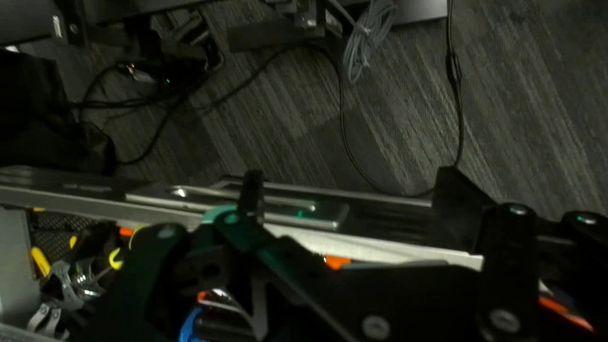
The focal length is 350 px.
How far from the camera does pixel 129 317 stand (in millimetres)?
76

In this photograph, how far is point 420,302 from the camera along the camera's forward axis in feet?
0.271

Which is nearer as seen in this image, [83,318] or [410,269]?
[410,269]

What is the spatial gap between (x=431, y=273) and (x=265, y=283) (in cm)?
4.4

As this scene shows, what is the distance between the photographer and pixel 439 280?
0.090 metres

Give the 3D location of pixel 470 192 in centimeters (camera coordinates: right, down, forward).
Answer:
(6.6, 0.8, 14.0)

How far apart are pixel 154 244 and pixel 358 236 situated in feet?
0.476

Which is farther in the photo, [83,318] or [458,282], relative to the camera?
[83,318]

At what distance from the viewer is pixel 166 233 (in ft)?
0.345

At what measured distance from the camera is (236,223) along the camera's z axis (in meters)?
0.113

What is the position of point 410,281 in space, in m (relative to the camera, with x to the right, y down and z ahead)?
(0.027, 0.028, 0.089)

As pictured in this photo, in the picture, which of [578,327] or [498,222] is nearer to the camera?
[578,327]

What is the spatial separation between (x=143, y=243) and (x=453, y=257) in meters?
0.171

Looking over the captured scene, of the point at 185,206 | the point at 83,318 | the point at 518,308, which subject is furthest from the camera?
the point at 83,318

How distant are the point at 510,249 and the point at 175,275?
0.303ft

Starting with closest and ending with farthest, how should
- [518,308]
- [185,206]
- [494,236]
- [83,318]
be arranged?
[518,308]
[494,236]
[185,206]
[83,318]

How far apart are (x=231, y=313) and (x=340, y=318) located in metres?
0.368

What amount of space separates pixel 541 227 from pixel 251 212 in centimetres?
9.7

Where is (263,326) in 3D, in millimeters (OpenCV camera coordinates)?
(-12, 43, 98)

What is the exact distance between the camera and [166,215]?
28.3 cm

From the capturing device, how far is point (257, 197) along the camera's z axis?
132 mm

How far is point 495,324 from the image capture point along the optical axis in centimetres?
6.9

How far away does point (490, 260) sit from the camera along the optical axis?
89 mm
